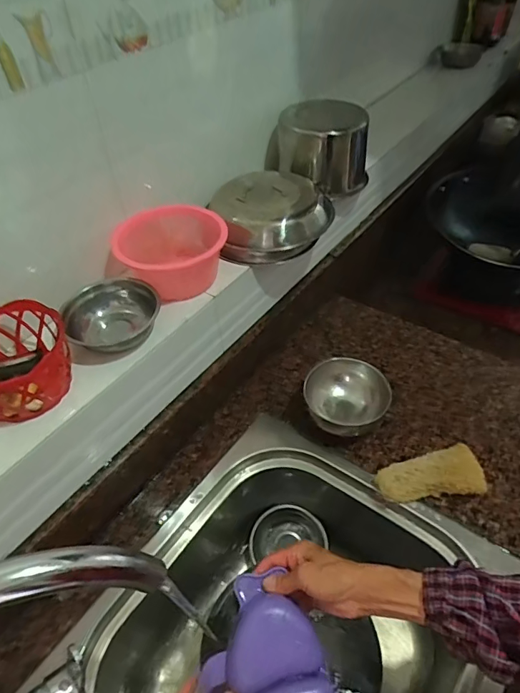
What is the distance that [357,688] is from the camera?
563 mm

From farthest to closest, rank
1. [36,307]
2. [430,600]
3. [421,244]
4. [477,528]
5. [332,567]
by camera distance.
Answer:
[421,244]
[477,528]
[36,307]
[332,567]
[430,600]

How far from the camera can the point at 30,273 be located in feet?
1.98

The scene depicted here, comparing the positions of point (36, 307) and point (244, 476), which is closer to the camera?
point (36, 307)

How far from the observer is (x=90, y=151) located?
0.56 m

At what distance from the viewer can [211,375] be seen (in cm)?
67.6

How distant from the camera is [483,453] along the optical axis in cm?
65.4

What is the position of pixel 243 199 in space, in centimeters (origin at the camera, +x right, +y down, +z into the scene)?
(-2.5, -22.1, 68.8)

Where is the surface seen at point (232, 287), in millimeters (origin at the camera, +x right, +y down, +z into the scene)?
(-40, -83, 650)

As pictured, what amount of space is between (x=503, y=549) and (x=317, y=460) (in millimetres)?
258

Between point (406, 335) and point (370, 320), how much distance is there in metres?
0.07

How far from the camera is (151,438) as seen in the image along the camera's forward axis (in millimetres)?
612

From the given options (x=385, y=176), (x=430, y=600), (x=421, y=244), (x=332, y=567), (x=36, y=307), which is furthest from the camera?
(x=385, y=176)

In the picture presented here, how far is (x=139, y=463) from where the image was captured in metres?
0.60

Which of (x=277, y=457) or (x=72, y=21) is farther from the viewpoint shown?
(x=277, y=457)

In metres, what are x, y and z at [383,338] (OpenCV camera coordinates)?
(0.224, -0.014, 0.828)

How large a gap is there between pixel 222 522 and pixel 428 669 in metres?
0.38

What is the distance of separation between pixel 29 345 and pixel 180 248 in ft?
0.89

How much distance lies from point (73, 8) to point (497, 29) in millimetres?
1250

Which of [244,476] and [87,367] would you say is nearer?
[87,367]

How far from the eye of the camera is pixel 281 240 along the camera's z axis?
681 mm

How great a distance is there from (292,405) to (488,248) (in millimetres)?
650

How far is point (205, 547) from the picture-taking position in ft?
2.55
